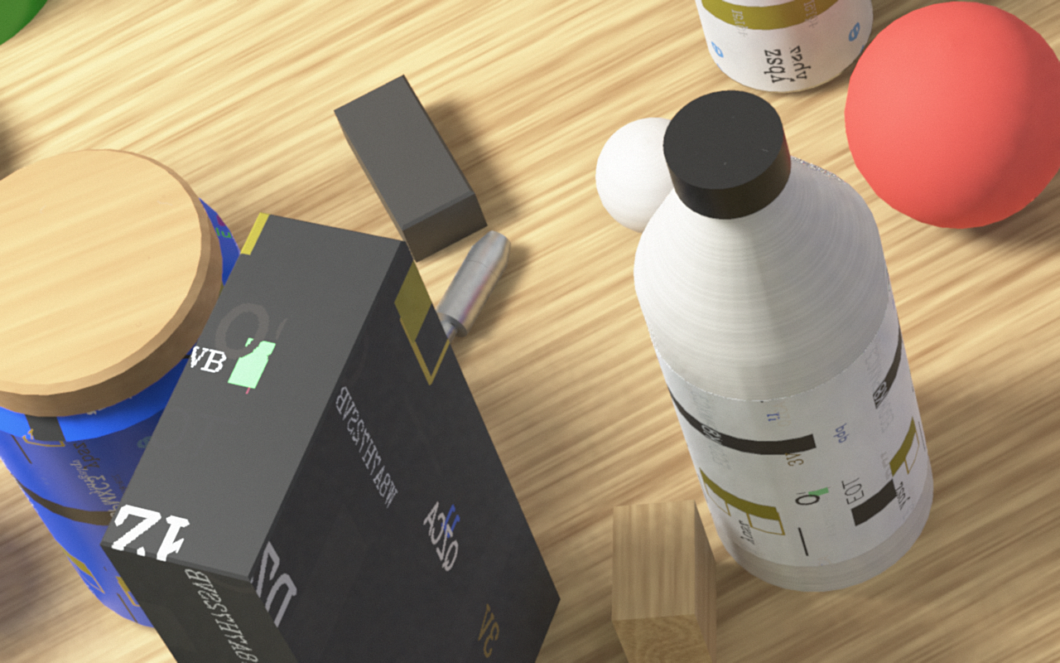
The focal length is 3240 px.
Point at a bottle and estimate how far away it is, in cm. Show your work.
Location: (782, 351)
Edges: (664, 377), (894, 302)
Apparent span = sqrt((894 - 664)^2 + (377 - 302)^2) = 242 px
Physical span: about 6.3 cm
Distance = focal length * physical span / apparent span = 3240 * 6.3 / 242 = 84.3 cm
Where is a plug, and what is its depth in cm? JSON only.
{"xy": [473, 284], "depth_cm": 98.7}
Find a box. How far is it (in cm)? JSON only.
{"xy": [328, 476], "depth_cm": 76.9}
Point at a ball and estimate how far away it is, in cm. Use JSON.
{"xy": [956, 114], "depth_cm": 92.3}
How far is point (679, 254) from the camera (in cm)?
81.5
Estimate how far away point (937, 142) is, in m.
0.93
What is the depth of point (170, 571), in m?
0.75
